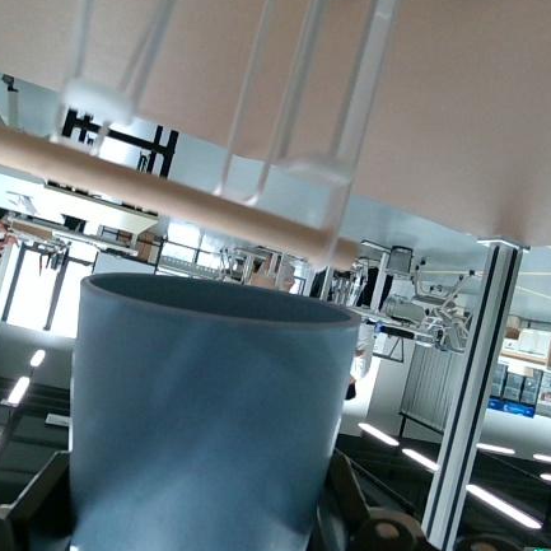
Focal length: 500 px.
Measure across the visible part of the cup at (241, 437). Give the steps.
Real span: about 7.2 cm
Edge pixels: (71, 424), (333, 445)
Span in the image = sqrt((333 - 71)^2 + (445 - 424)^2) = 263 px
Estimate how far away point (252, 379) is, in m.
0.112
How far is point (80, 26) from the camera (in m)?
0.396
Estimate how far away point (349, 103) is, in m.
0.385
